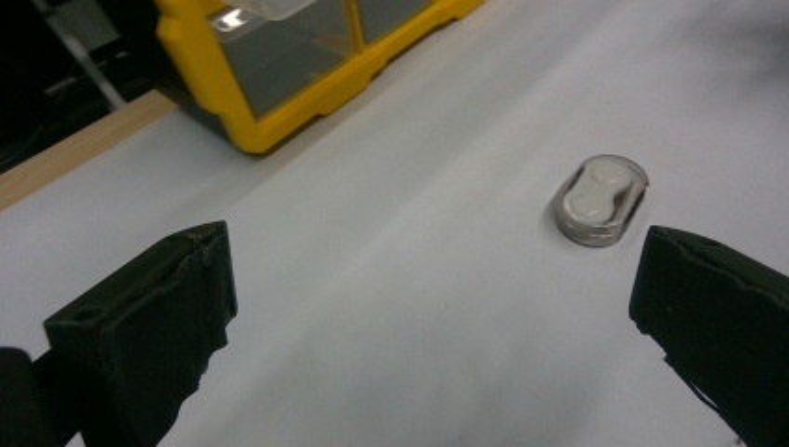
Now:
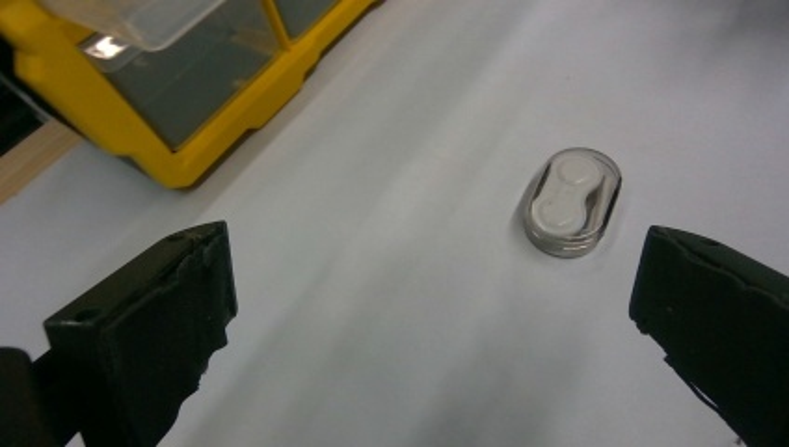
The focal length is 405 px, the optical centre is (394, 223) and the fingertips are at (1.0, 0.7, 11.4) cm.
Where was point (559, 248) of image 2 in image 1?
[585, 236]
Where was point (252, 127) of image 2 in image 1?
[320, 113]
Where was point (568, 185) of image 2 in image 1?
[599, 183]
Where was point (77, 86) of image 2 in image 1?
[199, 49]
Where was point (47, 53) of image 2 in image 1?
[185, 18]
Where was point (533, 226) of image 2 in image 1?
[564, 213]
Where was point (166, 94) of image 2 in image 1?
[258, 73]
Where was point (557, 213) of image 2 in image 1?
[586, 205]
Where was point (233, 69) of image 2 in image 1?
[310, 64]
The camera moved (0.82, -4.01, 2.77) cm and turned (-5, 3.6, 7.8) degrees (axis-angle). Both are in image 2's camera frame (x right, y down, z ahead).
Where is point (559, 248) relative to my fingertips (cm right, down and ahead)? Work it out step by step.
Same point in image 1: (585, 236)
Lens distortion: small
With the camera's turn undone = (585, 236) rotated by (5, -3.6, -7.8) degrees = (553, 177)
Shift in y = 177 - 248 = -71 px
Pixels from centre = 177 - 223 = -46 px
Depth = (focal length · move down - pixels from centre · move ahead) / shift = (405 · (-4.01) - (-46) · 2.77) / (-71) = (-1624.05 - (-127.42)) / (-71) = -1496.63 / (-71) = 21.1 cm
Right of the camera = (x - centre x) · depth / focal length = (559 - 394) · 21.1 / 405 = 8.6 cm
Down from the camera = (y - centre y) · depth / focal length = (248 - 223) · 21.1 / 405 = 1.3 cm
Offset = (right, down, depth) - fingertips = (8.6, 1.3, 21.1) - (1.0, 0.7, 11.4) = (7.6, 0.6, 9.7) cm
If I closed now, would that point be between the fingertips? no
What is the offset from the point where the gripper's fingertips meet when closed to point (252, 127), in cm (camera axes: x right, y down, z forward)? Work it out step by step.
Same point in image 1: (320, 113)
Lens distortion: small
With the camera's turn undone = (320, 113) rotated by (5, -3.6, -7.8) degrees = (274, 86)
Shift in y = 86 - 127 = -41 px
Pixels from centre = 86 - 223 = -137 px
Depth = (focal length · move down - pixels from centre · move ahead) / shift = (405 · (-4.01) - (-137) · 2.77) / (-41) = (-1624.05 - (-379.49)) / (-41) = -1244.56 / (-41) = 30.4 cm
Right of the camera = (x - centre x) · depth / focal length = (252 - 394) · 30.4 / 405 = -10.7 cm
Down from the camera = (y - centre y) · depth / focal length = (127 - 223) · 30.4 / 405 = -7.2 cm
Offset = (right, down, depth) - fingertips = (-10.7, -7.2, 30.4) - (1.0, 0.7, 11.4) = (-11.7, -7.9, 19.0) cm
If I closed now, would that point be between the fingertips? no
